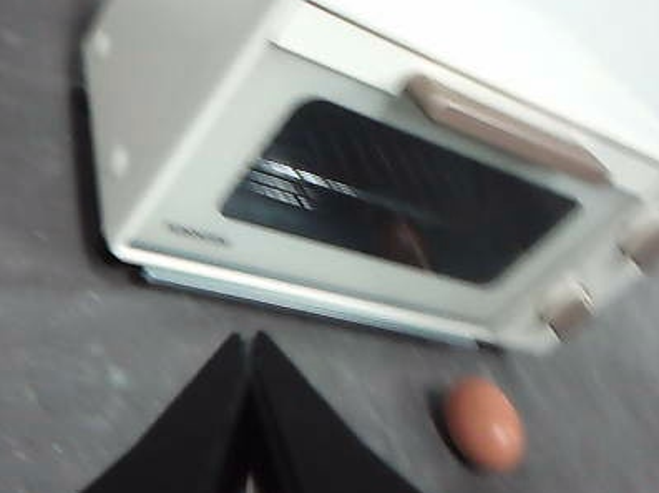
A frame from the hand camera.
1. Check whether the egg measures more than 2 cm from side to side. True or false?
true
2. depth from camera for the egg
About 47.5 cm.
